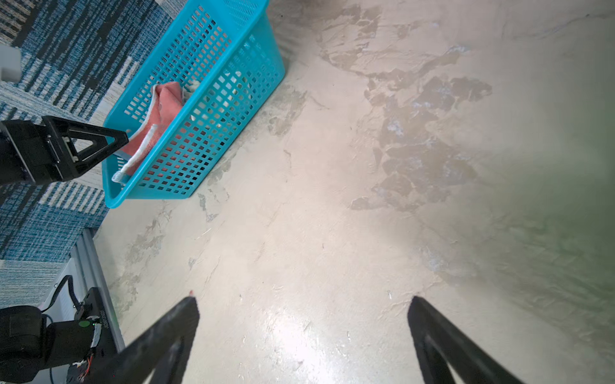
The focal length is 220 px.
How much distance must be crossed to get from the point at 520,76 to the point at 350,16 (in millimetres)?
240

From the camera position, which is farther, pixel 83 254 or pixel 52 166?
pixel 83 254

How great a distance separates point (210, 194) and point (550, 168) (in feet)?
1.328

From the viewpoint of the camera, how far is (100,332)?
0.385m

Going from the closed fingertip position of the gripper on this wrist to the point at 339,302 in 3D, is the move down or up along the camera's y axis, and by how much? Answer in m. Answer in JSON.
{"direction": "down", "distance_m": 0.056}

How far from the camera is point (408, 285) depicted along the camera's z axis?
19.4 centimetres

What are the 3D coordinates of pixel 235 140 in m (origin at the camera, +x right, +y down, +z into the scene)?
(-0.119, -0.080, 0.379)

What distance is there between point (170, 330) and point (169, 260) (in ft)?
1.151

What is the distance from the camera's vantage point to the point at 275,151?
0.323m

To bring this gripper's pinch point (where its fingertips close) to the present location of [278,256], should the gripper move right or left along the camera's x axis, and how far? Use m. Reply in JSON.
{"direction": "left", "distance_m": 0.030}

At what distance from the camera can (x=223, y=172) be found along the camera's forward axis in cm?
36.9

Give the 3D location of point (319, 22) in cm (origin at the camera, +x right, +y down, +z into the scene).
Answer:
(2.7, -26.3, 36.5)

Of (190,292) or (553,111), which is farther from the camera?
(190,292)

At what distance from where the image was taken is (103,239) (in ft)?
1.691

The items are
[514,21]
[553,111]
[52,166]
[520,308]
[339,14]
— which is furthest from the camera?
[339,14]

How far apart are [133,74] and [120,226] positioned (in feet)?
1.177

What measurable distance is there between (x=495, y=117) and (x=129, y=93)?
1.899ft

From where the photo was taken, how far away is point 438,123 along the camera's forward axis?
22.3 centimetres

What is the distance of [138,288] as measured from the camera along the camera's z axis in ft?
1.273

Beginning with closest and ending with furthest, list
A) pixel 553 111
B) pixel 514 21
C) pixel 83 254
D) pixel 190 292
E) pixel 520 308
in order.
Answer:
pixel 520 308 < pixel 553 111 < pixel 514 21 < pixel 190 292 < pixel 83 254

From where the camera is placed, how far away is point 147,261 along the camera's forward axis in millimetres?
398

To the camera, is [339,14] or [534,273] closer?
[534,273]

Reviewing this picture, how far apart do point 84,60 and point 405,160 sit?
0.693 meters

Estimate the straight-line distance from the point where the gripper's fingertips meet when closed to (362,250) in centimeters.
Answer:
14.2

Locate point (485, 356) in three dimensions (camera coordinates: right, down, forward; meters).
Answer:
(0.054, 0.046, 0.064)

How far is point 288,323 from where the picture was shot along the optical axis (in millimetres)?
236

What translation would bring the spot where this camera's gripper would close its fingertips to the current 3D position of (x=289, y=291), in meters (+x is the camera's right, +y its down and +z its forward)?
(-0.016, 0.059, 0.153)
